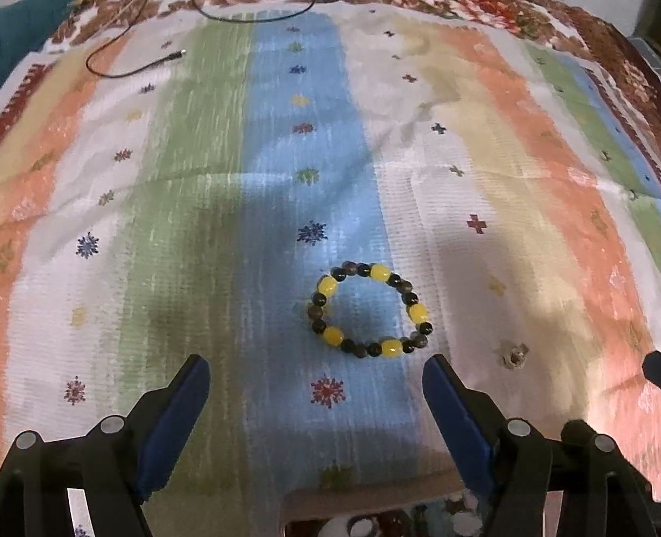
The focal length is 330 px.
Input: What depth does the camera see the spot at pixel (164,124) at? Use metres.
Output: approximately 0.297 metres
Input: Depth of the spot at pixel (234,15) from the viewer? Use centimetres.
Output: approximately 42.2 centimetres
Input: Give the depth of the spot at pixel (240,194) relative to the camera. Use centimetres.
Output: approximately 26.3 centimetres
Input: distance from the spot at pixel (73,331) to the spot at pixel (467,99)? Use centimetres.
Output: approximately 47.2 centimetres
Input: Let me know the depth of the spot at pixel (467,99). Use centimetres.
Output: approximately 34.9 centimetres
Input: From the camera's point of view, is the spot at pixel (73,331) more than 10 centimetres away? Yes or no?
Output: yes
